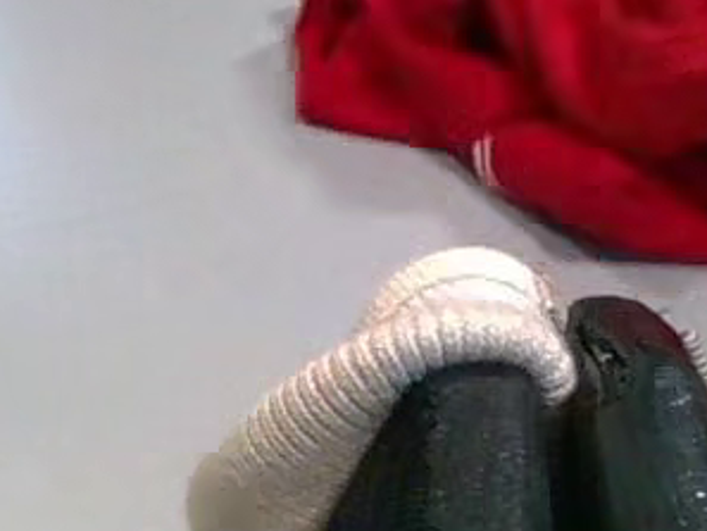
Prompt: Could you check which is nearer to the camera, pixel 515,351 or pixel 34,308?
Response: pixel 515,351

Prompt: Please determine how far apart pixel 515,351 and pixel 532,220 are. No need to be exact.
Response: about 27 centimeters

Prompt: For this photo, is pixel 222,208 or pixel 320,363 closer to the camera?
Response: pixel 320,363

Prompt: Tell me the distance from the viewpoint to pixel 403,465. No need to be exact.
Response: about 7 centimeters

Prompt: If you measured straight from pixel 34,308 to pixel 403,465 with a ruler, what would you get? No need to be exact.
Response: about 27 centimeters

